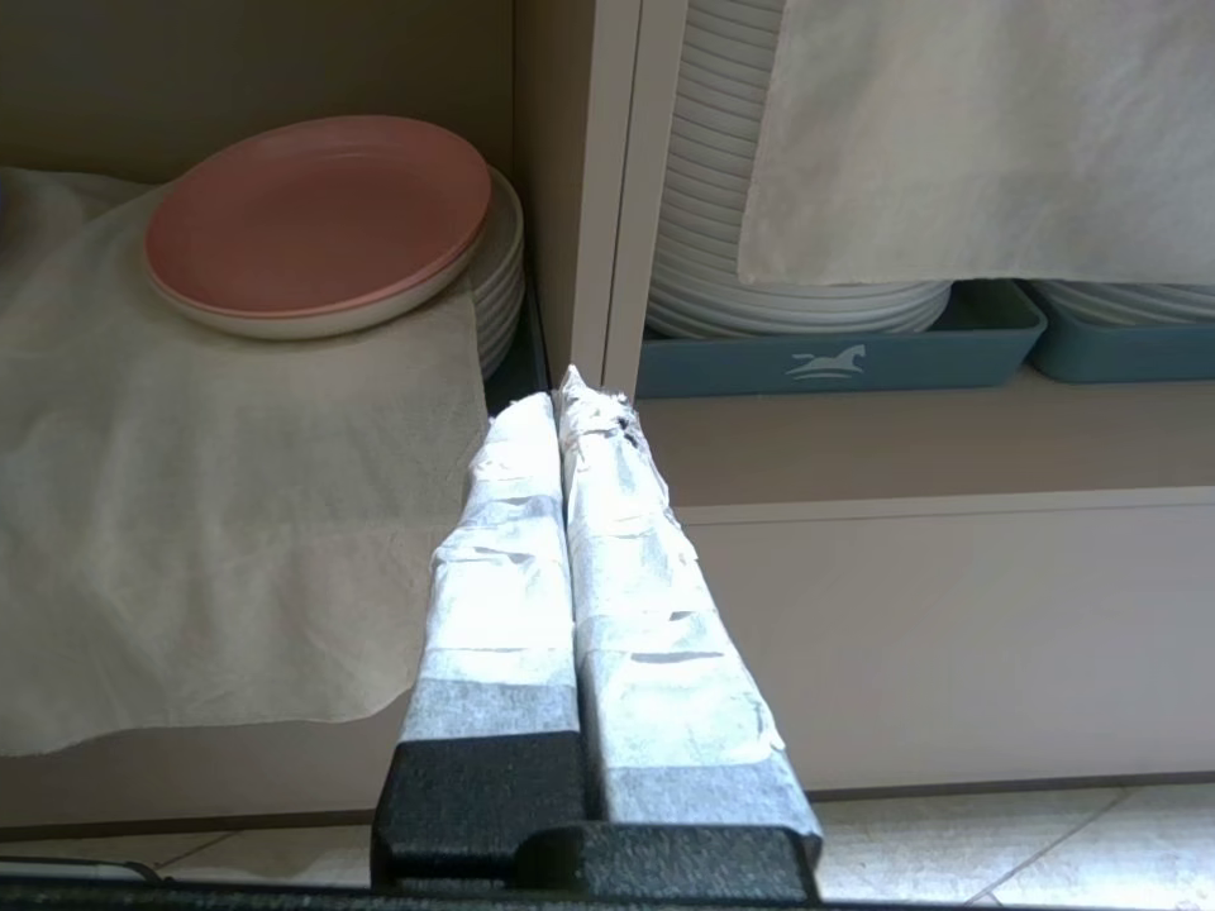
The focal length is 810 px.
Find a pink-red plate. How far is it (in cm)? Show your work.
Location: (320, 219)
Endpoints: (149, 226), (482, 222)
Span in pixels = √((482 - 149)² + (226 - 222)²) = 333 px
Real span ≈ 18.2 cm
Depth = focal length × real span / span in pixels = 810 × 18.2 / 333 = 44.3 cm
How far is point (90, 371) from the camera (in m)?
0.40
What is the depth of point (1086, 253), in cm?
42.1
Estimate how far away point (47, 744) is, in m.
0.48
